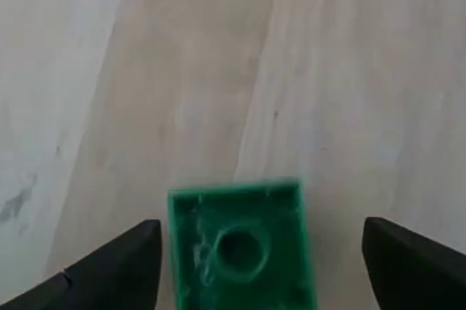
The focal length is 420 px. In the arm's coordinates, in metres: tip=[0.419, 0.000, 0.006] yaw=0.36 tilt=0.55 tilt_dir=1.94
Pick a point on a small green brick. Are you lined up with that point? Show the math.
Small green brick: at (240, 253)
Going straight down, the gripper lands at: (259, 231)
Offset right in the picture ≈ -0.006 m
Offset up in the picture ≈ -0.005 m
Picture right, in the arm's axes = (cos(yaw), sin(yaw)) = (cos(0.36), sin(0.36)) = (0.936, 0.352)
Picture up, in the arm's axes = (-sin(yaw), cos(yaw)) = (-0.352, 0.936)
Move = offset right · picture right + offset up · picture up = -0.006 · (0.936, 0.352) + (-0.005) · (-0.352, 0.936) = (-0.004, -0.007) m
Target = tip + move = (0.419, 0.000) + (-0.004, -0.007) = (0.415, -0.007) m
Distance to move = √((-0.004)² + (-0.007)²) = 0.008 m
Lined up (within 0.02 m)? 0.008 < 0.02, so yes
